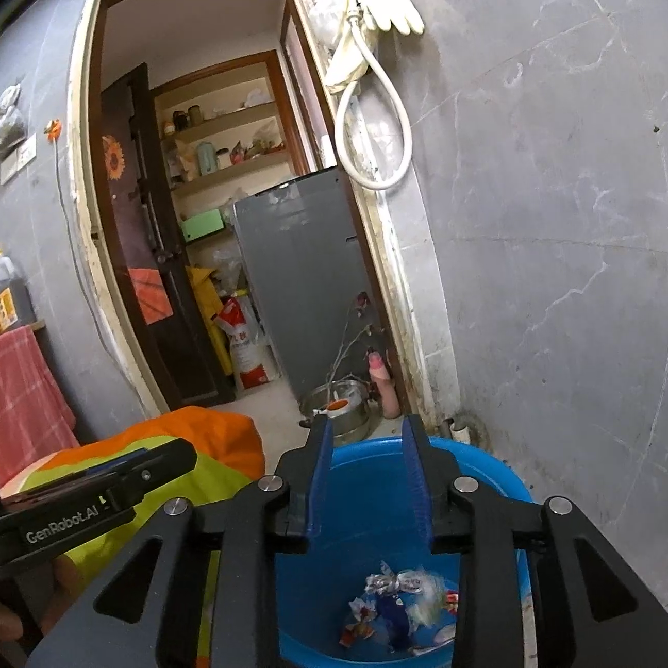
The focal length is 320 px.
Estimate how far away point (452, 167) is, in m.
0.563
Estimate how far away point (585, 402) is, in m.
0.431
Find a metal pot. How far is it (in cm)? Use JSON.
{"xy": [349, 413], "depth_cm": 96.5}
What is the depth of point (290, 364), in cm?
114.4
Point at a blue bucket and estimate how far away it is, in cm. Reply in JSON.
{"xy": [369, 527], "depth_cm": 37.1}
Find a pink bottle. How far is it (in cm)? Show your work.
Position in the image: (378, 371)
Opposite edges: (372, 352), (394, 418)
Span in pixels = √((394 − 372)² + (418 − 352)²) = 70 px
Physical span ≈ 24.0 cm
Depth = focal length × physical span / span in pixels = 320 × 24.0 / 70 = 109.7 cm
